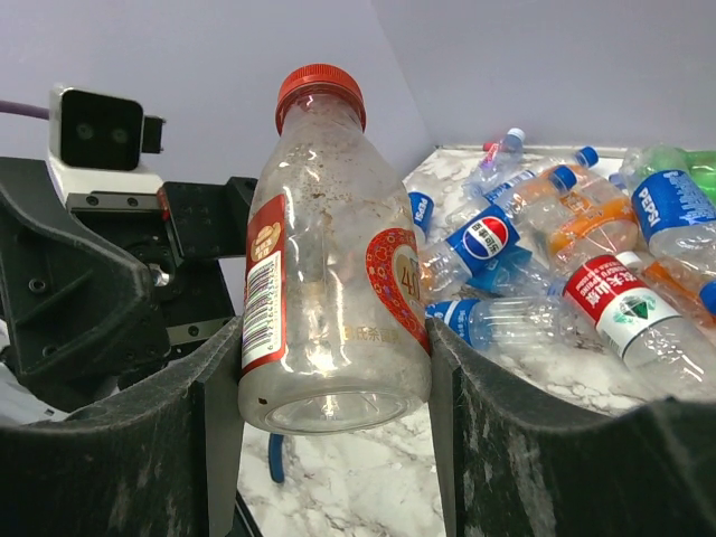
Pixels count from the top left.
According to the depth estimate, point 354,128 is seventeen centimetres from the camera.
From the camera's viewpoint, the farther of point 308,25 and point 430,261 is point 308,25.
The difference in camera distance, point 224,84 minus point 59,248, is fifty-seven centimetres.
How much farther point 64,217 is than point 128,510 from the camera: eleven centimetres.
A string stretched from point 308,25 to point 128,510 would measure eighty-eight centimetres.
